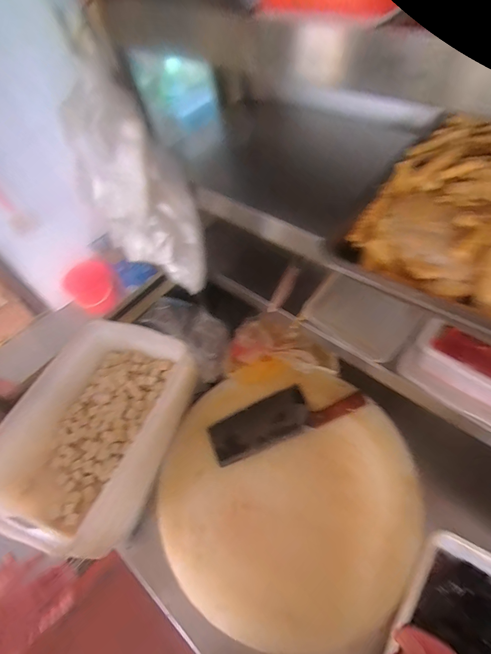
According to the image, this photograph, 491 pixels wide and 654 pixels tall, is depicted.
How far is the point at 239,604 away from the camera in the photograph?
53.9 cm

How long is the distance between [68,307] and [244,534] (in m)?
1.96

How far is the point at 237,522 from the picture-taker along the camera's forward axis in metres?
0.61

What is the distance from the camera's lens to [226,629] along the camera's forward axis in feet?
1.72

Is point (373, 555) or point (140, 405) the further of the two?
point (140, 405)

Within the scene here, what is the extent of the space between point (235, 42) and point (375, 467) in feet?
2.61

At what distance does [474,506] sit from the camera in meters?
0.74

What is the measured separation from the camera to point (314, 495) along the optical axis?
0.61m

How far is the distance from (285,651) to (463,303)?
549 millimetres

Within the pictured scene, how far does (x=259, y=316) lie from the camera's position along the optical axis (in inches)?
30.71

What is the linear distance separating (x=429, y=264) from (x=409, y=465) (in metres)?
0.41

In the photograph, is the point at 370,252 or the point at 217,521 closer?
the point at 370,252

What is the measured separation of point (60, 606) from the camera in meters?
0.54

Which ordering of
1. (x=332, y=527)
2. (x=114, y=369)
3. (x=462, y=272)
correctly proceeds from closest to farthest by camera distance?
(x=462, y=272), (x=332, y=527), (x=114, y=369)

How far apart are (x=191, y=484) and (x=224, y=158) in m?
0.67

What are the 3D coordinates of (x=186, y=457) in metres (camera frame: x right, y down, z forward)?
(-0.114, 0.256, 0.662)

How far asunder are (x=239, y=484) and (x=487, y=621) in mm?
420

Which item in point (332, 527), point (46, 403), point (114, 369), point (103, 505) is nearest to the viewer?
point (103, 505)

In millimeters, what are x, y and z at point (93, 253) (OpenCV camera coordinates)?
(-859, -416, 1916)

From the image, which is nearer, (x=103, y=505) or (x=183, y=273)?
(x=103, y=505)

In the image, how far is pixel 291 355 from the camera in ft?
2.40

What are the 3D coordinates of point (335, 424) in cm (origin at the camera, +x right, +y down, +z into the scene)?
(17.7, 19.1, 66.4)

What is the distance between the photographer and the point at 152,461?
1.907 ft
